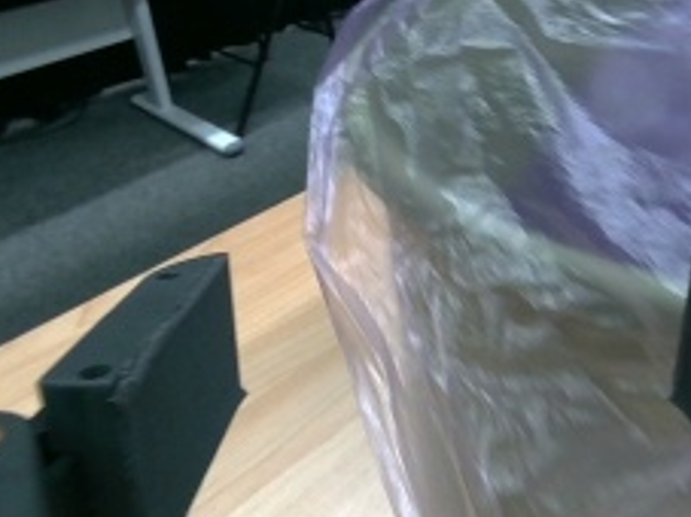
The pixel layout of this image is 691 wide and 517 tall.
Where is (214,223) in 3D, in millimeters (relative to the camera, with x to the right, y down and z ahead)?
(-315, -84, 1663)

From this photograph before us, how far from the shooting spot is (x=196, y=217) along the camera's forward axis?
169.0 centimetres

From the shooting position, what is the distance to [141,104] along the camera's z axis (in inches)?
84.74

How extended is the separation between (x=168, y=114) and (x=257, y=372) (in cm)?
183.7

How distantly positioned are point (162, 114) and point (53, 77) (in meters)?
0.342

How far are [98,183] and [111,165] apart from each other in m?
0.095

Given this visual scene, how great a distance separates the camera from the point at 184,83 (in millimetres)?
2308

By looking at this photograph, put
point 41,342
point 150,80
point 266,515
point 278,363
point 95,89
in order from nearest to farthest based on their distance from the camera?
point 266,515
point 278,363
point 41,342
point 150,80
point 95,89

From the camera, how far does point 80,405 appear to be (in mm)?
69

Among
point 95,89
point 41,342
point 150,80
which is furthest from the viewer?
point 95,89

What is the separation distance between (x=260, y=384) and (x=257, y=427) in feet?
0.094

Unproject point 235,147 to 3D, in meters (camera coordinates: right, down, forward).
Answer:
(-0.303, -0.311, 1.917)

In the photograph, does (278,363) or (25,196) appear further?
(25,196)

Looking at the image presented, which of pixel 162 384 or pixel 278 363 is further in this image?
pixel 278 363

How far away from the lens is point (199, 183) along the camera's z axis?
1810mm

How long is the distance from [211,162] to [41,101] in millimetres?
613

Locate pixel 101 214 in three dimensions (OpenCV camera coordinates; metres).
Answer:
(-0.602, -0.108, 1.717)

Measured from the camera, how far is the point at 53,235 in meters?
1.656

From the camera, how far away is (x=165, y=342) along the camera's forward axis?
0.080m

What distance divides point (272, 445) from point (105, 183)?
1.638 metres

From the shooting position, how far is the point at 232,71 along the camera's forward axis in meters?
2.371

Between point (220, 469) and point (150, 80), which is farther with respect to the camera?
point (150, 80)

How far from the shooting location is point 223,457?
1.077 ft
